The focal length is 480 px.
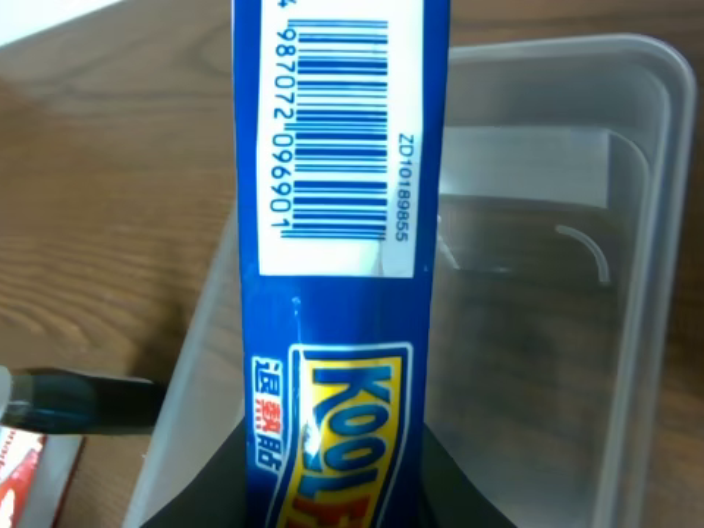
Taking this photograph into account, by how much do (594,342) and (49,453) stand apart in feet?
1.03

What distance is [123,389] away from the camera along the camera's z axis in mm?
260

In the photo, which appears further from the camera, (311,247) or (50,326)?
(50,326)

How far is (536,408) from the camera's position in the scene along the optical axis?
197 mm

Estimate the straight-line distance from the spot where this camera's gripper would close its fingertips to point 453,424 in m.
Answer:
0.13

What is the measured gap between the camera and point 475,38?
26.7 centimetres

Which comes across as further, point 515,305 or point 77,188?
point 77,188

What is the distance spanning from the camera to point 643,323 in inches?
7.46

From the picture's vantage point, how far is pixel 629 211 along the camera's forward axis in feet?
0.67

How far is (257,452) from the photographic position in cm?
6.0

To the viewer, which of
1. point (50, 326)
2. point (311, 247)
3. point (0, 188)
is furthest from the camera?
point (0, 188)

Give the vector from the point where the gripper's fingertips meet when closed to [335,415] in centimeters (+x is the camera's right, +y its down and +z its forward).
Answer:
(0.2, -1.6, -3.9)

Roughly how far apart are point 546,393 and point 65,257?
1.241 feet

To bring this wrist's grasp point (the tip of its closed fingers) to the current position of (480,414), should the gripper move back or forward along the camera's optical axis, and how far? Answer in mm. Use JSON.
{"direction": "forward", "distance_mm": 111}

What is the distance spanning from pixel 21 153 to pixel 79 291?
233 mm

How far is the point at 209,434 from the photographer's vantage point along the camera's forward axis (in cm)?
26.6

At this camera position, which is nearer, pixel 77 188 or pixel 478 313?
pixel 478 313

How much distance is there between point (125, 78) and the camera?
43.3cm

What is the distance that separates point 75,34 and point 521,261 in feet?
1.81

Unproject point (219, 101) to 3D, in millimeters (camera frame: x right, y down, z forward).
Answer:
(-101, -123, 357)

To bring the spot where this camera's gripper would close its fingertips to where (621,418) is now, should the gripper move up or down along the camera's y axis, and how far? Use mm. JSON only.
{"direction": "down", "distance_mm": 24}

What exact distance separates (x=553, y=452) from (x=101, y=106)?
45.9 cm

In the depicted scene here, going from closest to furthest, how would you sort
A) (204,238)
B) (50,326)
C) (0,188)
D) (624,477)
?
(624,477)
(204,238)
(50,326)
(0,188)

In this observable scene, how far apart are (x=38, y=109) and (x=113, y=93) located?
0.14m

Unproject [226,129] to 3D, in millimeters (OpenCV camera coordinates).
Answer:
(-91, -98, 342)

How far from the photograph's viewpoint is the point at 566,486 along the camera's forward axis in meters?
0.18

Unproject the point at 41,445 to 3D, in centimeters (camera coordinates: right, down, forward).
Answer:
(-19.1, 11.1, 28.2)
